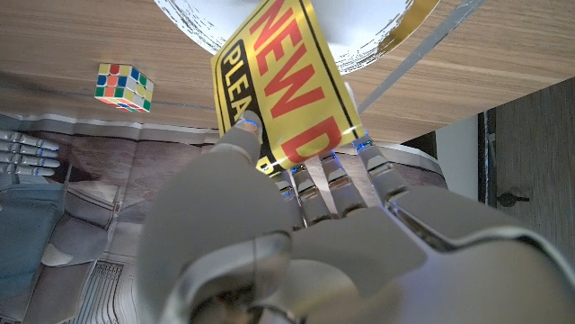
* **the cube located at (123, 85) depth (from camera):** 33.0 cm
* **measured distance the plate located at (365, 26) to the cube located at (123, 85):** 37.5 cm
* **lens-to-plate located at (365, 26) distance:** 21.4 cm
